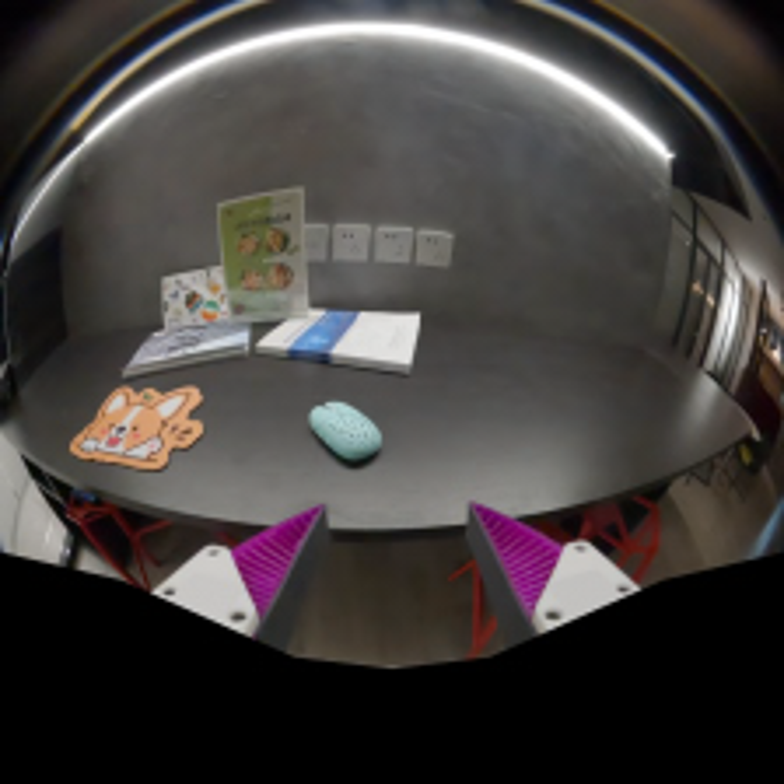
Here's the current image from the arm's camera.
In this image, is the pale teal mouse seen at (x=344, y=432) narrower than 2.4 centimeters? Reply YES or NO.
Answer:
NO.
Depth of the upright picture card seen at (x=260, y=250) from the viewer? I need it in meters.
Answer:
Around 0.592 meters.
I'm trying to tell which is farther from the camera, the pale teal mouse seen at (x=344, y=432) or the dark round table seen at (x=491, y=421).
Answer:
The dark round table.
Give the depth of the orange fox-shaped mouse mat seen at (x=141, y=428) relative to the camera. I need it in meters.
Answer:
Around 0.332 meters.
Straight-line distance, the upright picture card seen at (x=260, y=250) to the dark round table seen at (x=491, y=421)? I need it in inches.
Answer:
Around 23.3 inches.
